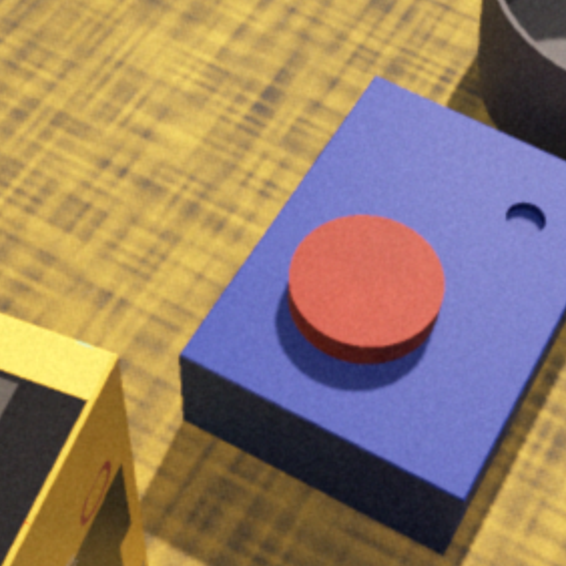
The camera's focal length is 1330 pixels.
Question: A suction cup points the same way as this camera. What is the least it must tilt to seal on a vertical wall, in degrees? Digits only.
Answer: 57

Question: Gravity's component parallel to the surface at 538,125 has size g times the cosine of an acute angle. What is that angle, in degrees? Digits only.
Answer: 6

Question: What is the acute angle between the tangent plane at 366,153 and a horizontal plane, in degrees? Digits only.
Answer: 0

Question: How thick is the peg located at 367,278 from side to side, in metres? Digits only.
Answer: 0.04

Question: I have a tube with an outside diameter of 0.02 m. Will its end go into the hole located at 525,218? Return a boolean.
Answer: False

